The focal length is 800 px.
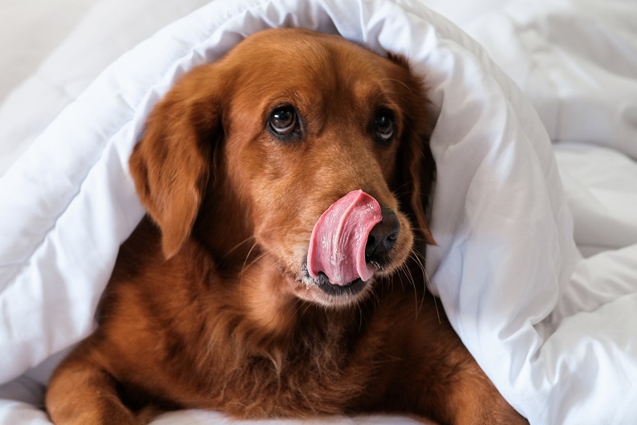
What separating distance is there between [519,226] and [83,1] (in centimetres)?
154

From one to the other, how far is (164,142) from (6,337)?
0.42 m

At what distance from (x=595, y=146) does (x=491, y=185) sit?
83 centimetres

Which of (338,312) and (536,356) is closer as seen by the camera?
(536,356)

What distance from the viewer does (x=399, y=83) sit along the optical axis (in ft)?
4.38

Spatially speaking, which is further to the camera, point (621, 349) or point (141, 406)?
point (141, 406)

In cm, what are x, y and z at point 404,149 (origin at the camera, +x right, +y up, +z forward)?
(15, 11, 139)

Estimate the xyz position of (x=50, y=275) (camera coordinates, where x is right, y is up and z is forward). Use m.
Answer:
(-0.45, -0.10, 1.31)

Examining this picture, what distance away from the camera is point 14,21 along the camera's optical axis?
225cm

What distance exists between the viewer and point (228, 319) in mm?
1362

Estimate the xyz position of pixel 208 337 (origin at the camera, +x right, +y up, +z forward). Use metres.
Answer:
(-0.19, -0.21, 1.35)

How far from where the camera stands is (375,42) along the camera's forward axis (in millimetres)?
1396

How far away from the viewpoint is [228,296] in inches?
54.1

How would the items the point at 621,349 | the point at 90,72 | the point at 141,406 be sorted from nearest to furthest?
the point at 621,349 < the point at 141,406 < the point at 90,72

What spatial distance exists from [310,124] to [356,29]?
0.23 metres

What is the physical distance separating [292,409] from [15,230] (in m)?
0.54

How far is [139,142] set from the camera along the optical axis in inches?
51.1

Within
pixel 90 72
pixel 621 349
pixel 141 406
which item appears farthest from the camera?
pixel 90 72

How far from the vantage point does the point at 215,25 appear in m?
1.36

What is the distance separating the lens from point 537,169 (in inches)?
50.0

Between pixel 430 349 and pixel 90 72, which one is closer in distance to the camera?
pixel 430 349

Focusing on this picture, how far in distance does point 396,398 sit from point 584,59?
1.09 m

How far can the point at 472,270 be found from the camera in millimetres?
1225
